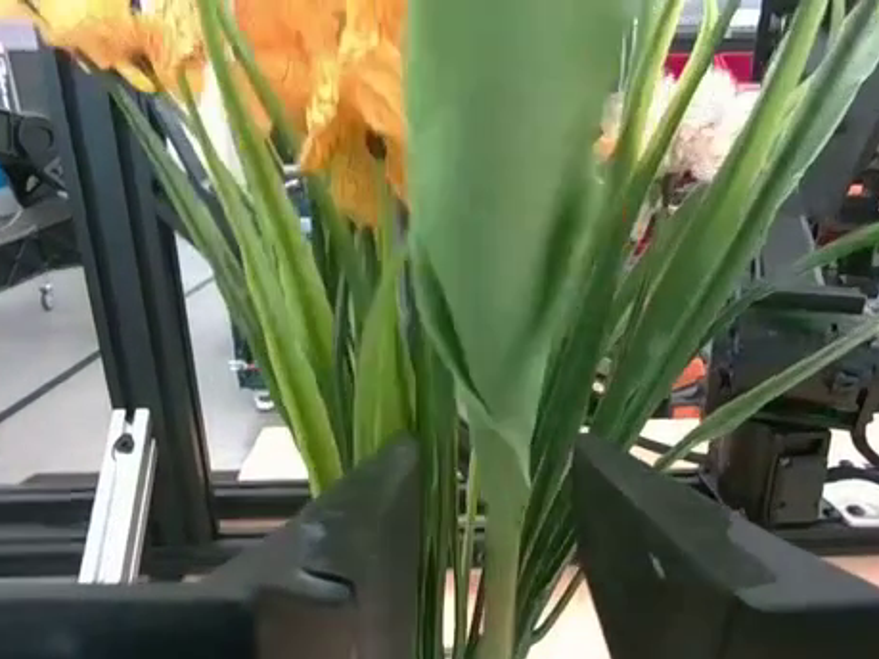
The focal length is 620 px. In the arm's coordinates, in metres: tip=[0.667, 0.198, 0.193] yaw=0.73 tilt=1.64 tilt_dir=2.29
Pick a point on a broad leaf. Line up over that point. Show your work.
Broad leaf: pixel (496, 288)
Where the gripper would land: (506, 567)
Error right in the image ≈ -0.001 m
Error up in the image ≈ -0.010 m, ignoring height (the point only appears above the landing spot because of the viewpoint)
Image right, in the arm's axes = (cos(yaw), sin(yaw)) = (cos(0.73), sin(0.73)) = (0.745, 0.667)
Image up, in the arm's axes = (-sin(yaw), cos(yaw)) = (-0.667, 0.745)
Move = error right * image right + error up * image up = -0.001 * (0.745, 0.667) + (-0.010) * (-0.667, 0.745) = (0.006, -0.008) m
New position = tip + move = (0.667, 0.198) + (0.006, -0.008) = (0.673, 0.190) m
Distance to move = sqrt(0.006^2 + (-0.008)^2) = 0.010 m
Lined up before the move (within 0.02 m)? 0.010 < 0.02, so yes
